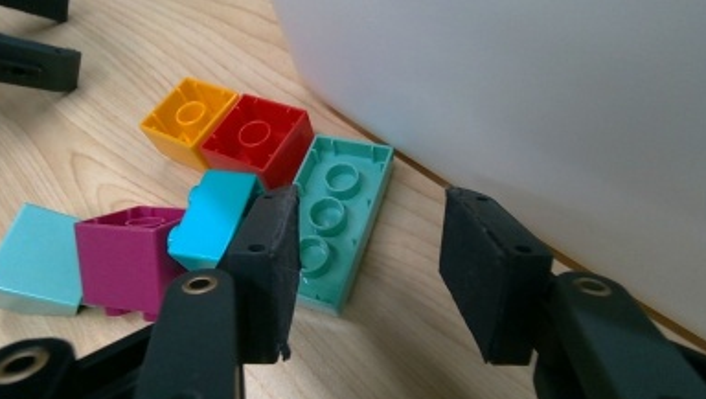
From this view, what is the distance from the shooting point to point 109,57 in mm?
234

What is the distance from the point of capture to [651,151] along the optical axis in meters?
0.076

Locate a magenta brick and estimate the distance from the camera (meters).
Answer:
[129, 252], 0.125 meters

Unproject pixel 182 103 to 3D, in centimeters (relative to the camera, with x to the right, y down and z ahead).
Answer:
(-7.6, -4.3, 17.6)

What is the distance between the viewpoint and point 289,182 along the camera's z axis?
0.158 metres

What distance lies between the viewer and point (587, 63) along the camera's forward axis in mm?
73

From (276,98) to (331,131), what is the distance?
3.7 centimetres

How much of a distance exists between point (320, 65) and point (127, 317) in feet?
0.383

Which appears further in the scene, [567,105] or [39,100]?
[39,100]

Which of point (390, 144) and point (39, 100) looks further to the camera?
point (39, 100)

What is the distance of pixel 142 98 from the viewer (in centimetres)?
20.9

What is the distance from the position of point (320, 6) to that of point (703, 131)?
10.0 centimetres

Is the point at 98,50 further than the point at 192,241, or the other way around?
the point at 98,50

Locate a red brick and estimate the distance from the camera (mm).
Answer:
(256, 138), 158 mm

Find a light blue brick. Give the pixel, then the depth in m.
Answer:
[212,221], 0.122 m

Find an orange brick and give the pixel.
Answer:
[190,114]

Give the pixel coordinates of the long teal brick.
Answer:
[341, 221]

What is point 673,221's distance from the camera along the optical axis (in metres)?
0.084

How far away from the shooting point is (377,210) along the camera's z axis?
14.8 cm

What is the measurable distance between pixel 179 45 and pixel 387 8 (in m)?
0.174

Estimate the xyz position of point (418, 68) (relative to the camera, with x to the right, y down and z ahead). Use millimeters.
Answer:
(18, -35, 110)

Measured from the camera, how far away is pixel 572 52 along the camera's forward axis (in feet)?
0.241
